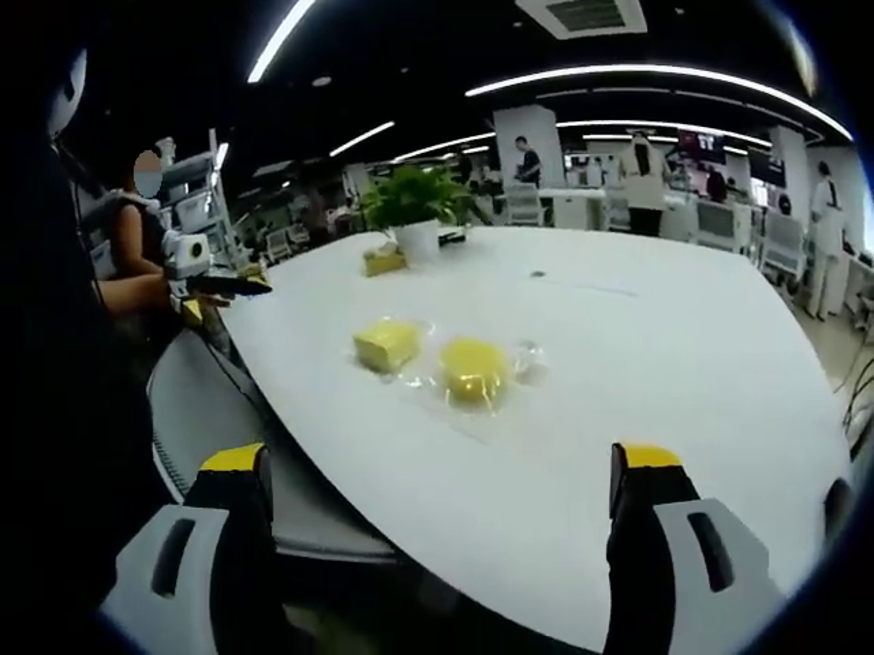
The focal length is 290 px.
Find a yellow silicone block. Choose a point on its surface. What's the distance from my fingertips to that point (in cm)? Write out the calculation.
Where the fingertips would meet: at (463, 440), depth ≈ 12.8 cm
Yellow silicone block: at (387, 344), depth ≈ 40.3 cm
Ahead = object depth − fingertip depth = 40.3 − 12.8 = 27.5 cm
Right of the fingertips ≈ -8.4 cm
Down from the fingertips ≈ -2.5 cm
Distance = √(ahead² + right² + down²) = √(27.5² + (-8.4)² + (-2.5)²) = 28.9 cm
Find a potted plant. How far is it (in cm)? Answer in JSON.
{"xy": [414, 201], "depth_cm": 83.3}
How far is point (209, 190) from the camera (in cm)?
167.1
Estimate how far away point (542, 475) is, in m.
0.219
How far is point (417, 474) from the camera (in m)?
0.248
